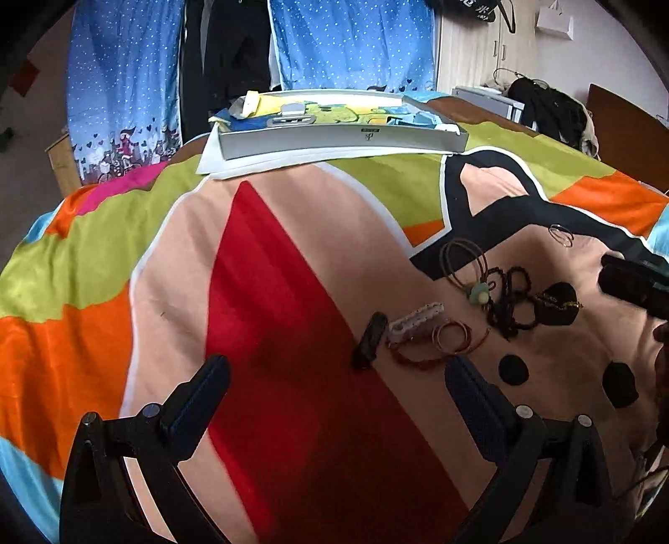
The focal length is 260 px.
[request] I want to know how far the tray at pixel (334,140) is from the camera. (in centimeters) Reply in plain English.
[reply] The tray at pixel (334,140) has a depth from the camera of 27.6 centimeters.
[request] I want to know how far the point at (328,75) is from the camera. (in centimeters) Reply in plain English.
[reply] The point at (328,75) has a depth from the camera of 75.6 centimeters.
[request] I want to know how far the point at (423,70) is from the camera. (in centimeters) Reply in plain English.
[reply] The point at (423,70) has a depth from the camera of 72.8 centimeters.
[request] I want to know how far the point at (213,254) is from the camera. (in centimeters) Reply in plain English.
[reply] The point at (213,254) has a depth from the camera of 20.0 centimeters.
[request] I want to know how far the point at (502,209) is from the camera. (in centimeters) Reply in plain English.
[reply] The point at (502,209) has a depth from the camera of 27.4 centimeters.
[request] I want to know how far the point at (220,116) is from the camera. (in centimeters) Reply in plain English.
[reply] The point at (220,116) has a depth from the camera of 26.7 centimeters.
